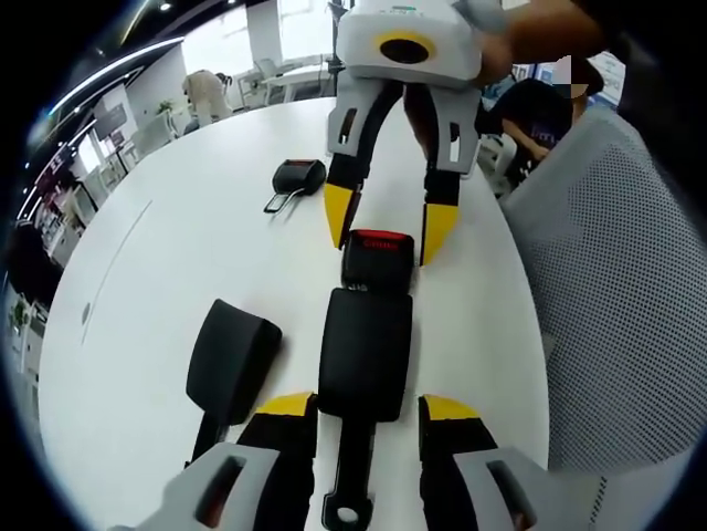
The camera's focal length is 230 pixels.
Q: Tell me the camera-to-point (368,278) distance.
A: 0.16 m.
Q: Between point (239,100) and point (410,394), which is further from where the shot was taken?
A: Point (239,100).
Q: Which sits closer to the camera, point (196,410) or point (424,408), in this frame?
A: Point (424,408).
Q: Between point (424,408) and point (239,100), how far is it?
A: 4.89 m.
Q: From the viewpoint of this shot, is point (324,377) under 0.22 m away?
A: Yes.
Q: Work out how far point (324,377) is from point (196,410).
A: 0.12 m.
